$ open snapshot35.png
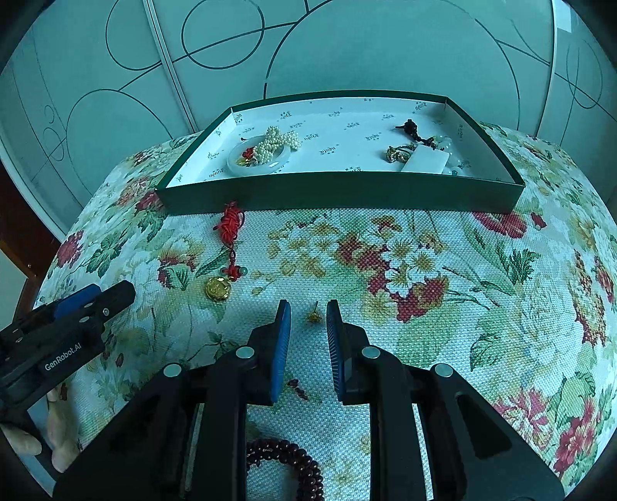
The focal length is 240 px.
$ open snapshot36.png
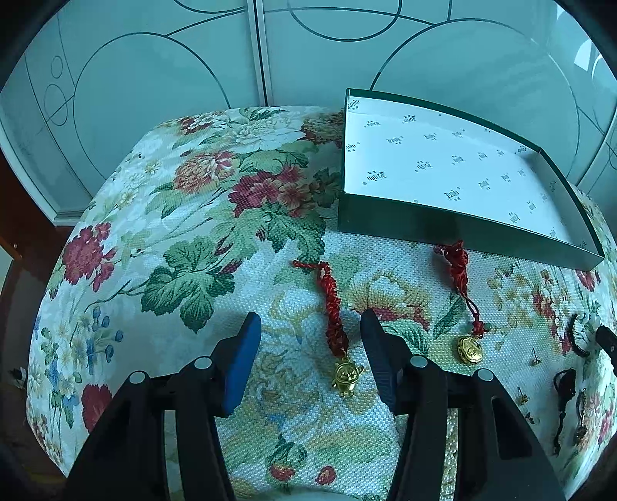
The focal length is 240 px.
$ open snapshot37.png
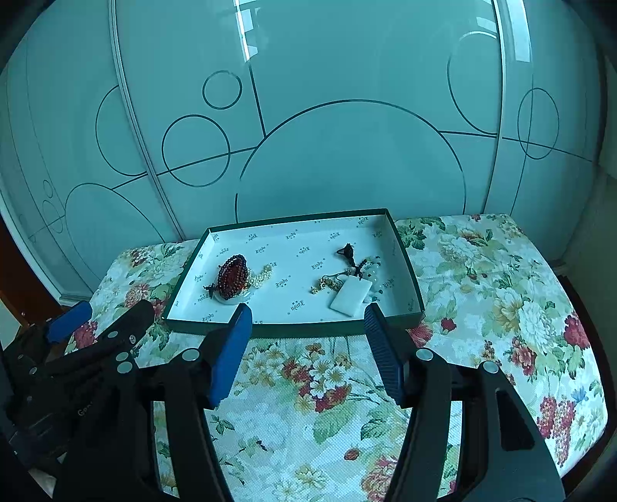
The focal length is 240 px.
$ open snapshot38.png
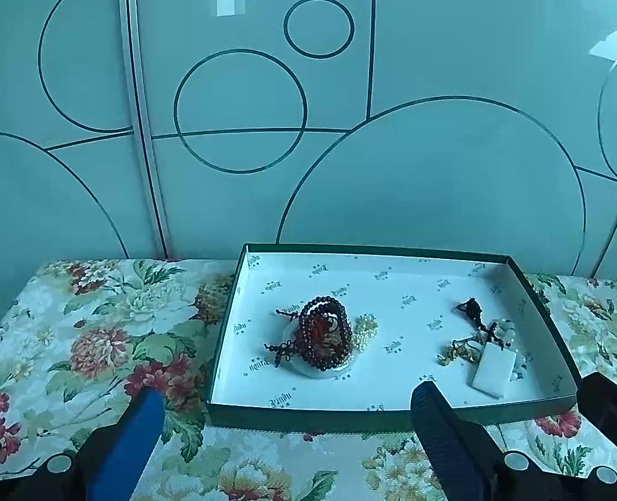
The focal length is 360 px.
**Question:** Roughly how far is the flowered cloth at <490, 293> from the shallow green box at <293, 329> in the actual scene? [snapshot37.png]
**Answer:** approximately 27.7 cm

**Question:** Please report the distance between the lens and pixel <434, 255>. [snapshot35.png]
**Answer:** approximately 14.8 cm

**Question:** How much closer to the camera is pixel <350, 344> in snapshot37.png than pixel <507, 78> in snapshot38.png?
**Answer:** 8.5 cm

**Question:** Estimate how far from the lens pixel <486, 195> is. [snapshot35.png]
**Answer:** approximately 14.6 cm

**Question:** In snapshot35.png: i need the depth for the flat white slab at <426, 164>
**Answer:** approximately 19.3 cm

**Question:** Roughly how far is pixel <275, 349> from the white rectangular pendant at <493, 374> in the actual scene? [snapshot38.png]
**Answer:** approximately 20.5 cm

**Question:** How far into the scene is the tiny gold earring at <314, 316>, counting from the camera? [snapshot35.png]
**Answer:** approximately 13.5 cm

